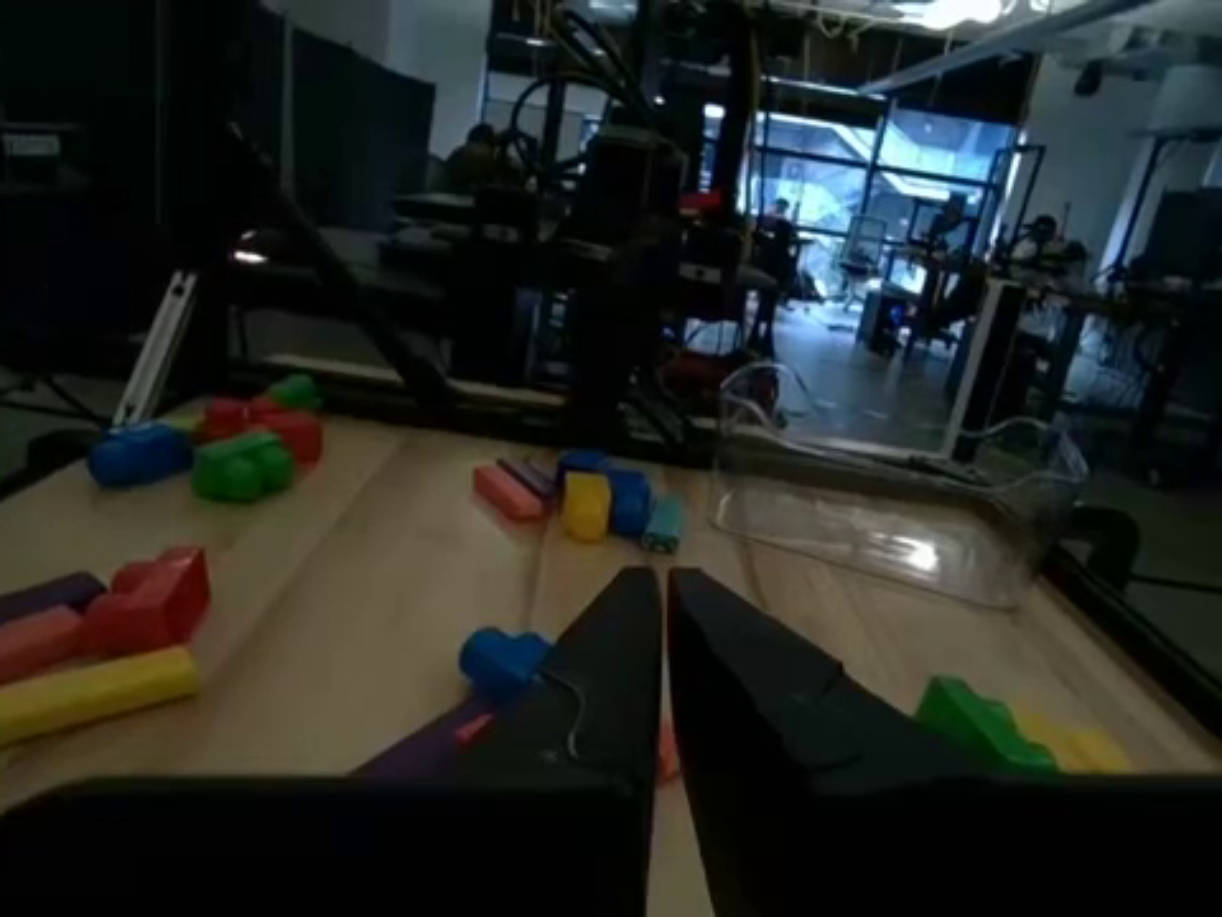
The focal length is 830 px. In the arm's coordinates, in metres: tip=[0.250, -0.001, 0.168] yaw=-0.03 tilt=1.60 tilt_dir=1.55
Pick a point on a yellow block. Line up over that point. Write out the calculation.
Yellow block: at (54, 701)
Where the gripper would land: below the picture
Gap right in the picture ≈ -0.201 m
Gap up in the picture ≈ 0.181 m
Picture right, in the arm's axes = (cos(yaw), sin(yaw)) = (cos(-0.03), sin(-0.03)) = (1.000, -0.030)
Picture up, in the arm's axes = (-sin(yaw), cos(yaw)) = (0.030, 1.000)
Move = gap right × picture right + gap up × picture up = -0.201 × (1.000, -0.030) + 0.181 × (0.030, 1.000) = (-0.196, 0.187) m
New position = tip + move = (0.250, -0.001) + (-0.196, 0.187) = (0.054, 0.186) m
Length of the move = √((-0.196)² + 0.187²) = 0.271 m
Already lined up (within 0.02 m)? 0.271 ≥ 0.02, so no
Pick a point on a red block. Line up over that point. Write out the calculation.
Red block: at (146, 620)
Where the gripper would land: below the picture
Gap right in the picture ≈ -0.188 m
Gap up in the picture ≈ 0.229 m
Picture right, in the arm's axes = (cos(yaw), sin(yaw)) = (cos(-0.03), sin(-0.03)) = (1.000, -0.030)
Picture up, in the arm's axes = (-sin(yaw), cos(yaw)) = (0.030, 1.000)
Move = gap right × picture right + gap up × picture up = -0.188 × (1.000, -0.030) + 0.229 × (0.030, 1.000) = (-0.181, 0.235) m
New position = tip + move = (0.250, -0.001) + (-0.181, 0.235) = (0.069, 0.234) m
Length of the move = √((-0.181)² + 0.235²) = 0.297 m
Already lined up (within 0.02 m)? 0.297 ≥ 0.02, so no
